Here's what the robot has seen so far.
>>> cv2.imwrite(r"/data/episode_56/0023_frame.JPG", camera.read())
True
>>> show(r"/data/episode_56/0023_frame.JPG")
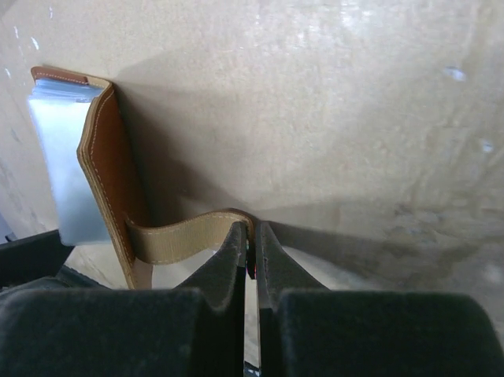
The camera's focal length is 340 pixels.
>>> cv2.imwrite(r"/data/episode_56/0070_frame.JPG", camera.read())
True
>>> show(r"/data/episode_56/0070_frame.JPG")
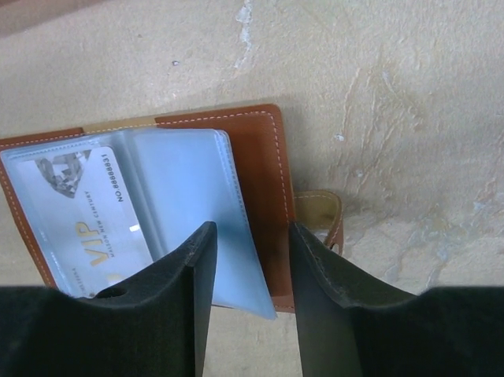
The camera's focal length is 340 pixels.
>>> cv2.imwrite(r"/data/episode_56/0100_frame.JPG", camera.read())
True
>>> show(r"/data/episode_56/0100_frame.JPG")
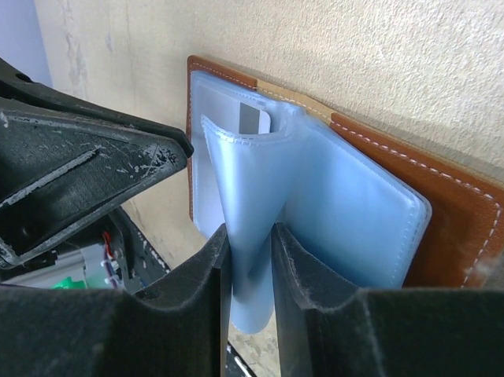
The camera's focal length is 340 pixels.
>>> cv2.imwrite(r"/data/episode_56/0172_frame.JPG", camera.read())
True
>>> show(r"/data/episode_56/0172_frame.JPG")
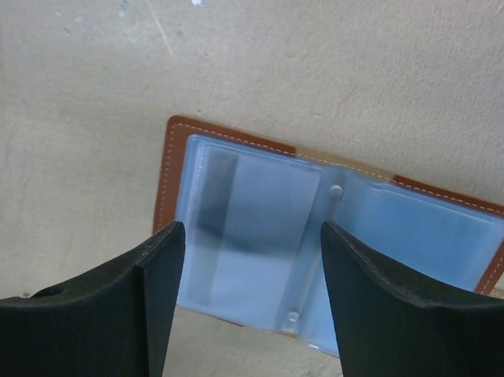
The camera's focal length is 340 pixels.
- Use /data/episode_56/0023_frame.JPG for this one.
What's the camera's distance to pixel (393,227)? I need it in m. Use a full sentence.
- From where the picture was taken, pixel (393,227) is about 0.109 m away.
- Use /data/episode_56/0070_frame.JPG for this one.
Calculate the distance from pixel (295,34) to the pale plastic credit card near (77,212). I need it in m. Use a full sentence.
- The distance from pixel (295,34) to the pale plastic credit card near (77,212) is 0.136 m.
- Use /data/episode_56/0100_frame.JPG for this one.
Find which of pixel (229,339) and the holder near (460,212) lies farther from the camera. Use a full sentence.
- Of pixel (229,339) and the holder near (460,212), the more remote from the camera is pixel (229,339).
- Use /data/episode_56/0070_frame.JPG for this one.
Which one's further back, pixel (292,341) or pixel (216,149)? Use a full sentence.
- Between pixel (292,341) and pixel (216,149), the greater distance from the camera belongs to pixel (292,341).
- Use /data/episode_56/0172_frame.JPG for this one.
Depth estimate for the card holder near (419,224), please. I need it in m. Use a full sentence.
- The estimated depth of the card holder near (419,224) from the camera is 0.152 m.
